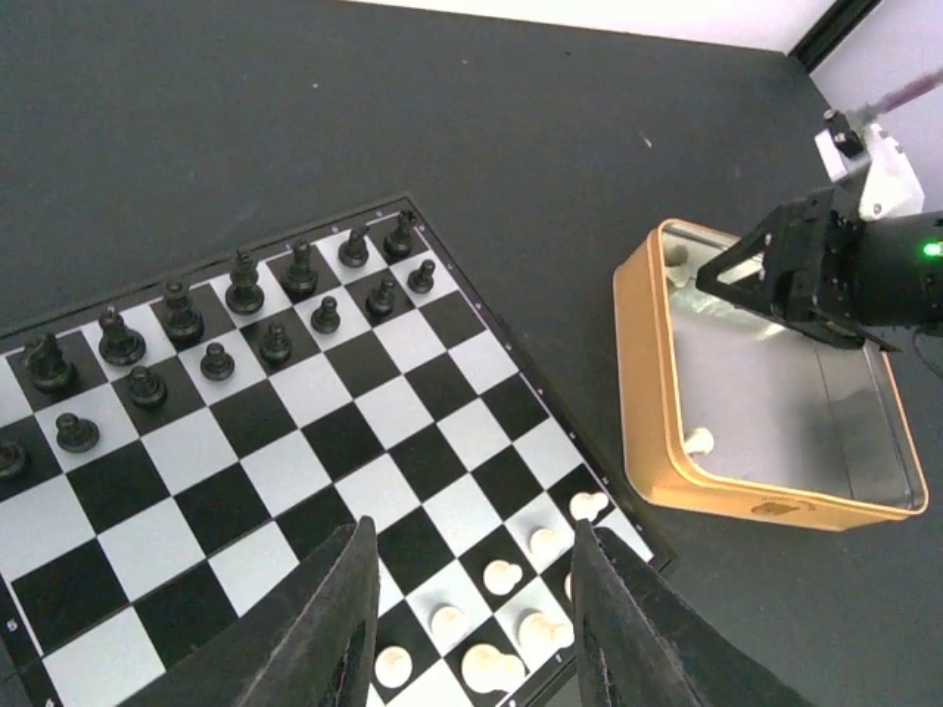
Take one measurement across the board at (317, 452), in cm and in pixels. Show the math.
True size ~ 27.4 cm
Edges: (28, 452), (591, 452)
Size in the image = 591 - 28 = 563 px
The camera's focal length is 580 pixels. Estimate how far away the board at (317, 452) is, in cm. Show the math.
Distance = focal length * true size / size in the image = 580 * 27.4 / 563 = 28.2 cm
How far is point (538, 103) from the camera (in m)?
0.489
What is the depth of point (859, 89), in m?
0.688
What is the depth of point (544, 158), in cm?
45.9
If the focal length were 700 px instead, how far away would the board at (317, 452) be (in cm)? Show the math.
Distance = focal length * true size / size in the image = 700 * 27.4 / 563 = 34.1 cm
